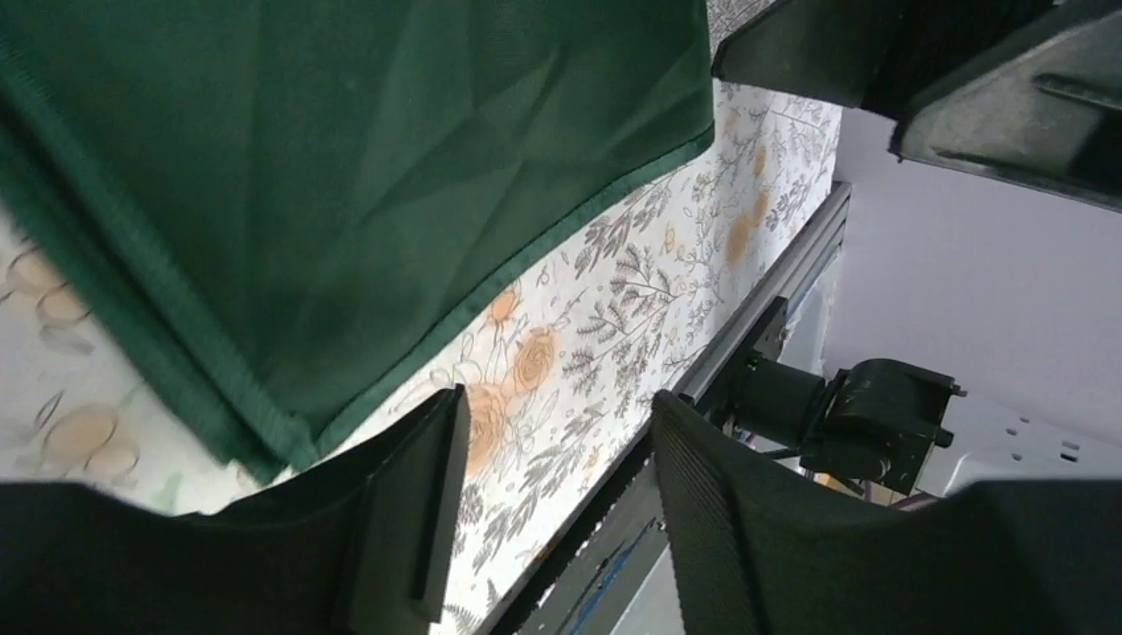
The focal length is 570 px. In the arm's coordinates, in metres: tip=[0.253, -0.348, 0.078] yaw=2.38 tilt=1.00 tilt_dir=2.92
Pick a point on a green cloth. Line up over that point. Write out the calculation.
Green cloth: pixel (298, 168)
Where the gripper would land: (409, 336)
Error right in the picture ≈ -0.027 m
Error up in the picture ≈ 0.056 m
Picture right, in the arm's axes = (cos(yaw), sin(yaw)) = (cos(2.38), sin(2.38)) = (-0.724, 0.690)
Picture up, in the arm's axes = (-sin(yaw), cos(yaw)) = (-0.690, -0.724)
Move = error right * picture right + error up * picture up = -0.027 * (-0.724, 0.690) + 0.056 * (-0.690, -0.724) = (-0.019, -0.059) m
Goal = tip + move = (0.253, -0.348) + (-0.019, -0.059) = (0.234, -0.407) m
Length of the move = sqrt((-0.019)^2 + (-0.059)^2) = 0.062 m
Lined up already (within 0.02 m)? 0.062 >= 0.02, so no
